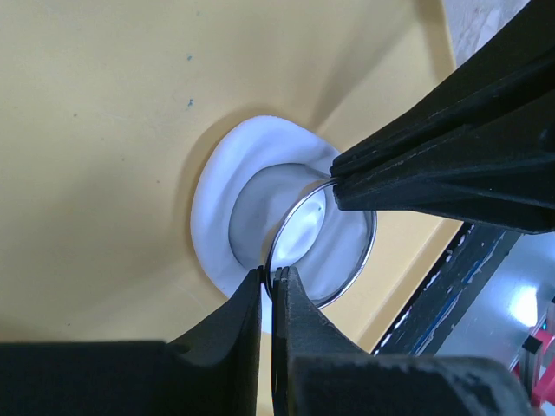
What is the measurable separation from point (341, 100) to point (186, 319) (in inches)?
4.72

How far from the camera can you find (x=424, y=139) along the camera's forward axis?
4.62 inches

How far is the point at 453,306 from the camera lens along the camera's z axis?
14.16 inches

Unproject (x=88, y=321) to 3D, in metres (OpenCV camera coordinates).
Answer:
(-0.067, 0.041, 0.135)

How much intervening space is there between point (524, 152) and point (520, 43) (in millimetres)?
29

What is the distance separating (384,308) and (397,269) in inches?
1.27

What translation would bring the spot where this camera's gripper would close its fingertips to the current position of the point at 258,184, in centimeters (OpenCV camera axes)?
(-0.6, -3.5, 0.4)

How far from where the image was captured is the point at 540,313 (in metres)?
0.674

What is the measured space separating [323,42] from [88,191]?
4.15 inches

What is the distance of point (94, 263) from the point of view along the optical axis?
0.129m

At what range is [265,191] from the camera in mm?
152

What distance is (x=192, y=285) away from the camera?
0.518ft

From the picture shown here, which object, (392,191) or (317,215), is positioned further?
(317,215)

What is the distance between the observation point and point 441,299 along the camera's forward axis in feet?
1.121

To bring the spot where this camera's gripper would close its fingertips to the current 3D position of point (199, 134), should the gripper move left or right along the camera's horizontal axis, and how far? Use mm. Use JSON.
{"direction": "left", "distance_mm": 26}

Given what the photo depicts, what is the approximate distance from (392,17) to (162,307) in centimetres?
16.5

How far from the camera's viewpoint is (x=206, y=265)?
151 millimetres

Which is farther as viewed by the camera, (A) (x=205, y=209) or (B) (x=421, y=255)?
(B) (x=421, y=255)

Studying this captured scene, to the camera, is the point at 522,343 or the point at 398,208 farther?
the point at 522,343

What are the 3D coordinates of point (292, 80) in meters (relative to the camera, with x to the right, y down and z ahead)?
(0.006, -0.052, 0.150)

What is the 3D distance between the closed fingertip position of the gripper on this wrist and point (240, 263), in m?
0.020

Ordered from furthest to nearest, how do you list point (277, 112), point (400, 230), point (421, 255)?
point (421, 255) → point (400, 230) → point (277, 112)

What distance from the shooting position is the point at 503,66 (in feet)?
0.308

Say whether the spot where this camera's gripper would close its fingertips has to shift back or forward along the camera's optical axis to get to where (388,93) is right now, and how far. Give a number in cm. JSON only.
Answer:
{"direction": "forward", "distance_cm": 4.1}

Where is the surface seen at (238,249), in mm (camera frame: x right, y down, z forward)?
(-16, 17, 157)

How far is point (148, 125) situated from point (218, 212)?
4.2cm

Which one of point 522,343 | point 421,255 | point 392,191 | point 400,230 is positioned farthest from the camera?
point 522,343
